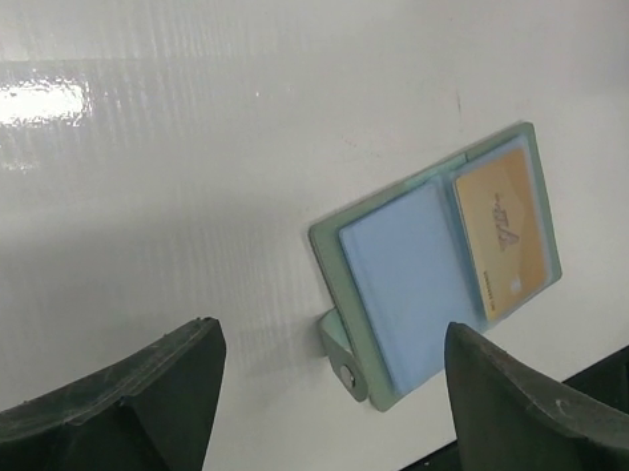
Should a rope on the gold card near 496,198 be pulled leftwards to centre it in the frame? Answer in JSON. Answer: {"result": "yes"}
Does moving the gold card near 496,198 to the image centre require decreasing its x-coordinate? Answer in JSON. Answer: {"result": "yes"}
